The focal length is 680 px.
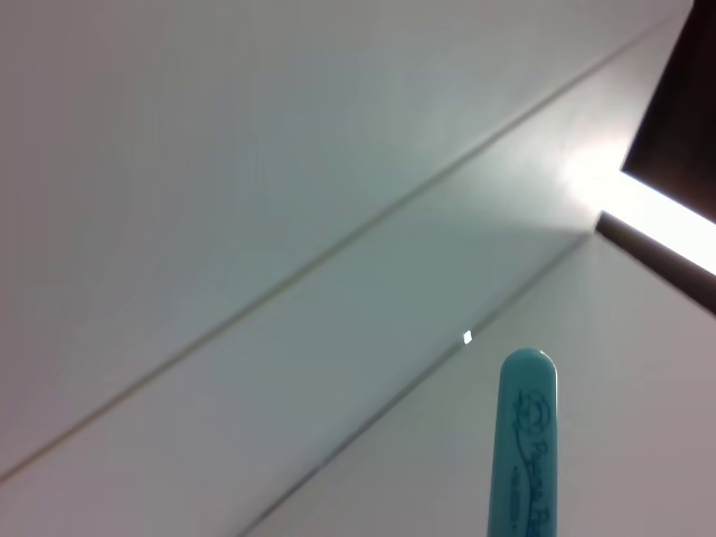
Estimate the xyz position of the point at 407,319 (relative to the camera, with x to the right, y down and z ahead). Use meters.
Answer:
(0.067, 0.056, 0.792)

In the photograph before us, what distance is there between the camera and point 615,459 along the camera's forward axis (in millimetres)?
903

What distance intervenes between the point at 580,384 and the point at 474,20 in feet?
2.040

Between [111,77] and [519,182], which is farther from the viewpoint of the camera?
[519,182]

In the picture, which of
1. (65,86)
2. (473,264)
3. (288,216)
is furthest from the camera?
(473,264)

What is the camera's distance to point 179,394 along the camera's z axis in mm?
538

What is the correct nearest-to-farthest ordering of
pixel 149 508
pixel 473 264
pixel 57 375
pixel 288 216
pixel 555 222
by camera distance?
pixel 57 375, pixel 288 216, pixel 149 508, pixel 473 264, pixel 555 222

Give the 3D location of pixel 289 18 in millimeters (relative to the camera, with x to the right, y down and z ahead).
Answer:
(-35, -143, 388)

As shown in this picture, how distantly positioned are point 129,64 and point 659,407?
2.856ft

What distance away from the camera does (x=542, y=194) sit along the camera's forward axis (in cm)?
86.5

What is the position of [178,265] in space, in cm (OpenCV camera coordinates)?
(-11.2, -0.4, 44.5)

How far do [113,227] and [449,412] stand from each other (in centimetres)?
65.4

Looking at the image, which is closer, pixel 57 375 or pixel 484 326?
pixel 57 375

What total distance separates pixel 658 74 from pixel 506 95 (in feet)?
1.300

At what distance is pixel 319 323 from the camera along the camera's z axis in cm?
63.7

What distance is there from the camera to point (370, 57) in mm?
458

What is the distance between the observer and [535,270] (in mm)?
1055

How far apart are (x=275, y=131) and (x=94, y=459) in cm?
27.9

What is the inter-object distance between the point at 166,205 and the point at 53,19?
13.1 centimetres

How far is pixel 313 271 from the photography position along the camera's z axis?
57.1 centimetres

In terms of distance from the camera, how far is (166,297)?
1.495ft

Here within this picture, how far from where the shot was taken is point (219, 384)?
1.875 ft

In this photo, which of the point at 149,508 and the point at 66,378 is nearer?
the point at 66,378
